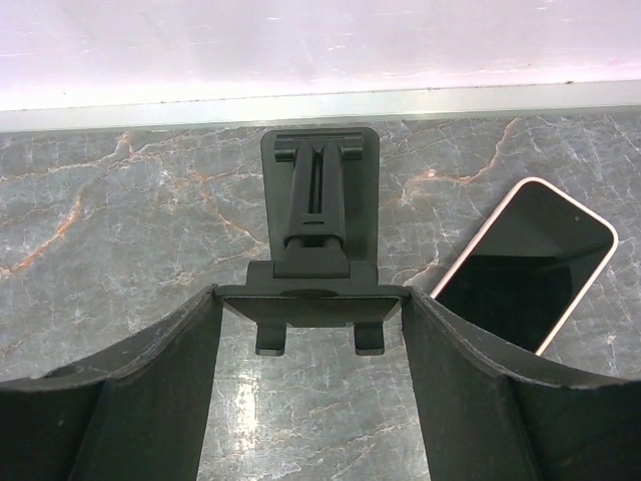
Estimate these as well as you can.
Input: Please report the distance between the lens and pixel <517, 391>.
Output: About 6.3 cm.
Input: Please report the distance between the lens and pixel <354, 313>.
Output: About 14.9 cm.
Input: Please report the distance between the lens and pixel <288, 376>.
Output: About 27.0 cm.
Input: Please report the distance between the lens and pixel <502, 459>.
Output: About 7.0 cm.
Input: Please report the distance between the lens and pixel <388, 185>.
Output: About 29.0 cm.
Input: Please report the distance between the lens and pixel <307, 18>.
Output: About 24.8 cm.
